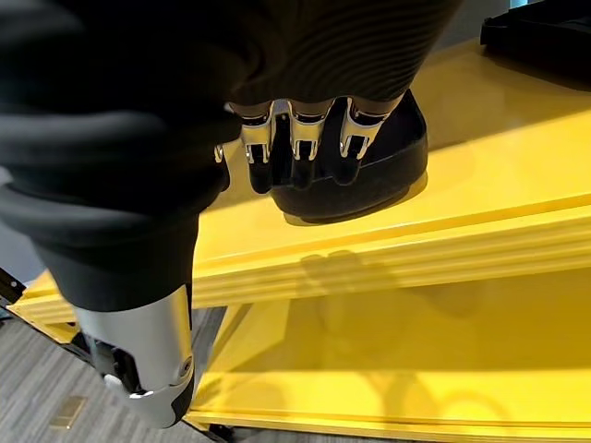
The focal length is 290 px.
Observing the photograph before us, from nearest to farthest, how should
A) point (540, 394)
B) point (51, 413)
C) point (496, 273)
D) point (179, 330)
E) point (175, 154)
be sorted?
point (175, 154) → point (179, 330) → point (496, 273) → point (540, 394) → point (51, 413)

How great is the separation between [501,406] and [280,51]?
1.541 feet

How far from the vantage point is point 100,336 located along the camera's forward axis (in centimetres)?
6.8

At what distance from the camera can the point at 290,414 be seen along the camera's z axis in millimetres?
471

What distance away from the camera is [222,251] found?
0.804 feet

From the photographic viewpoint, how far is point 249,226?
0.262 meters

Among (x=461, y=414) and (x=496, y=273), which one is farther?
(x=461, y=414)

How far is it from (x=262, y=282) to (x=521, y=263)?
0.158 m

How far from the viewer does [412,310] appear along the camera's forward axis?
49.7 cm

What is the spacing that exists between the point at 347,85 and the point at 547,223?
135mm

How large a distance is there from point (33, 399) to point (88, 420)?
0.343 meters

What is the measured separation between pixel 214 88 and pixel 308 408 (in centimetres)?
51.1

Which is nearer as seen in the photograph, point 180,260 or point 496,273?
point 180,260

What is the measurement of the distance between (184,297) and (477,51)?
0.525 metres

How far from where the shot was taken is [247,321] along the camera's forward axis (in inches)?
25.85

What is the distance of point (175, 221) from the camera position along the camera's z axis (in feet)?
0.192

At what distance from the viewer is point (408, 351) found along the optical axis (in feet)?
1.490

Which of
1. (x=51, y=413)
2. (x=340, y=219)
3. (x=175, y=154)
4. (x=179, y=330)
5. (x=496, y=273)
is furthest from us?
(x=51, y=413)

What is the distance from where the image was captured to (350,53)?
0.222ft

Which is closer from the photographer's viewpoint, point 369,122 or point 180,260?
point 180,260

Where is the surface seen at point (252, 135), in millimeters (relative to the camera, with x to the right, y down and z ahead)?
(-14, -47, 138)

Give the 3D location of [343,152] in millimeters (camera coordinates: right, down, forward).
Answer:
(31, -42, 148)

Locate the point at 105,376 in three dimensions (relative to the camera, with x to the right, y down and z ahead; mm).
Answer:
(-44, 35, 74)
